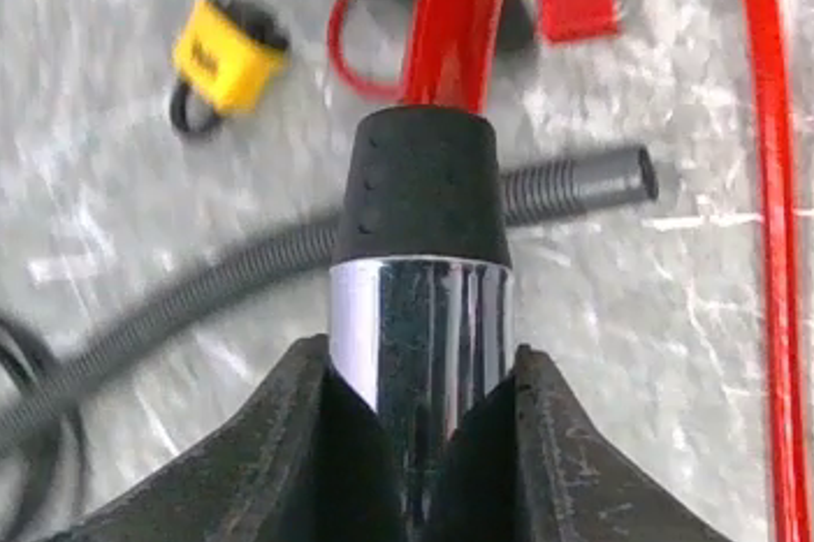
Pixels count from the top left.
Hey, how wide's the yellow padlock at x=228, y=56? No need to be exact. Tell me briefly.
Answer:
The yellow padlock at x=228, y=56 measures 5 cm across.
